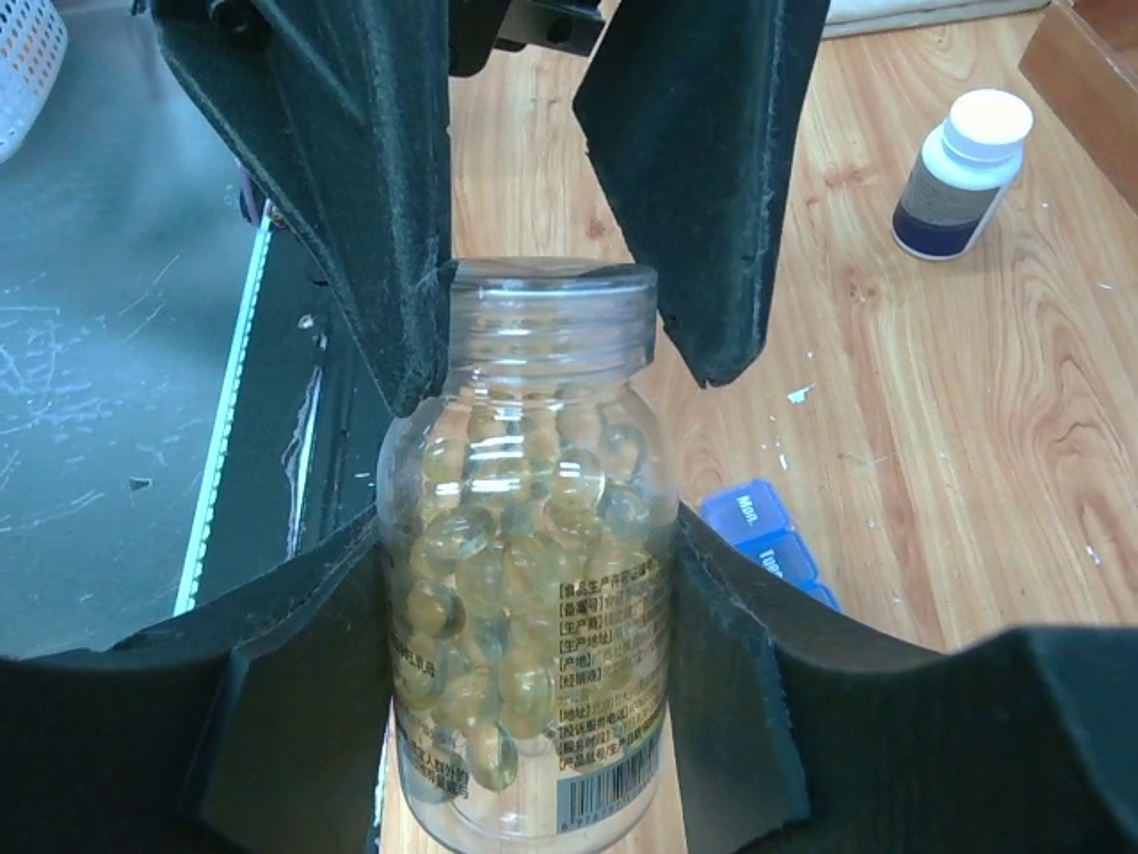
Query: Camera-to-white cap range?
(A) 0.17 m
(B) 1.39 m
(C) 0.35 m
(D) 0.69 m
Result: C
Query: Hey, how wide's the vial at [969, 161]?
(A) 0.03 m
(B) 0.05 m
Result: B
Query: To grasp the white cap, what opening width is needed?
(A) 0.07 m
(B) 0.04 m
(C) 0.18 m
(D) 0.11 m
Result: B
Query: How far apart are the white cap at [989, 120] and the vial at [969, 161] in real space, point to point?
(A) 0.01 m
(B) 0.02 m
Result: B
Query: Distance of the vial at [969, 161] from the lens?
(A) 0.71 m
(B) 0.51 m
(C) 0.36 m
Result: C
